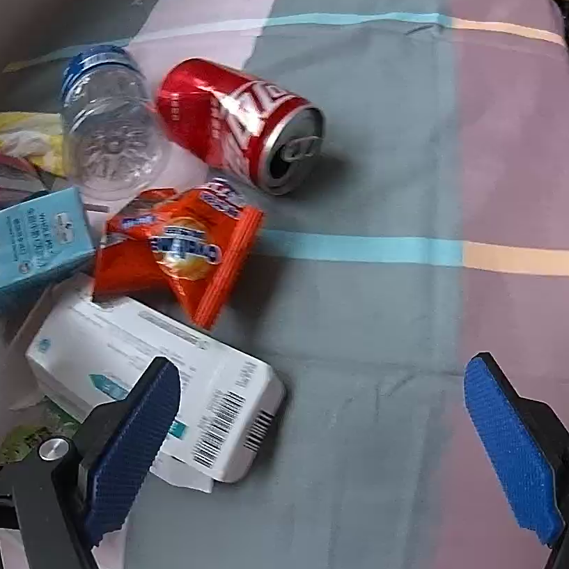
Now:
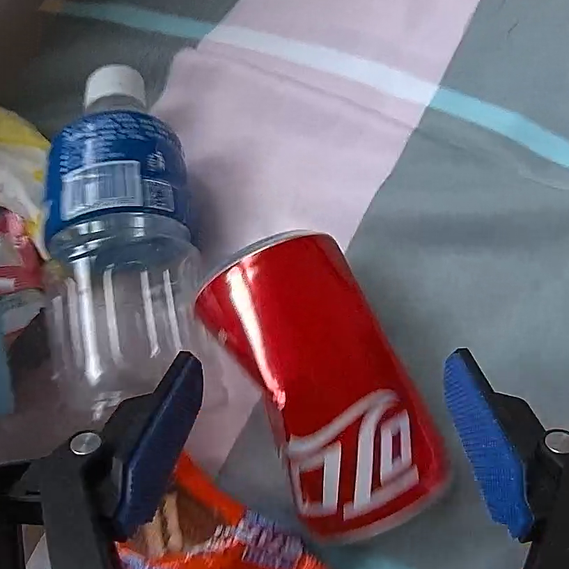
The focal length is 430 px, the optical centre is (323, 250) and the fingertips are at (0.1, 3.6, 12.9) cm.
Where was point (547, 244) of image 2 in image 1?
[347, 53]
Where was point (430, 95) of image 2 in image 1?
[264, 22]
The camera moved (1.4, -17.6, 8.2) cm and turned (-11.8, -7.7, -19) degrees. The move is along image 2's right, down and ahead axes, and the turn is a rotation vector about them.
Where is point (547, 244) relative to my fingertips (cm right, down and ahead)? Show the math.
Match in image 1: (347, 53)
Lens distortion: too large to triangulate
Estimated depth: about 16.5 cm
Right of the camera: about 9.5 cm
Down from the camera: about -0.3 cm
From the fingertips = (right, down, depth) - fingertips = (9.5, -0.3, 16.5) - (0.1, 3.6, 12.9) = (9.4, -3.9, 3.6) cm
Would closing now pinch that exact spot? no
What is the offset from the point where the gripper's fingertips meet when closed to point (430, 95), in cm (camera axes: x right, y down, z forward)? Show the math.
Match in image 1: (264, 22)
Lens distortion: too large to triangulate
Estimated depth: about 19.0 cm
Right of the camera: about 5.1 cm
Down from the camera: about -7.4 cm
From the fingertips = (right, down, depth) - fingertips = (5.1, -7.4, 19.0) - (0.1, 3.6, 12.9) = (5.0, -11.0, 6.1) cm
Would closing now pinch that exact spot? no
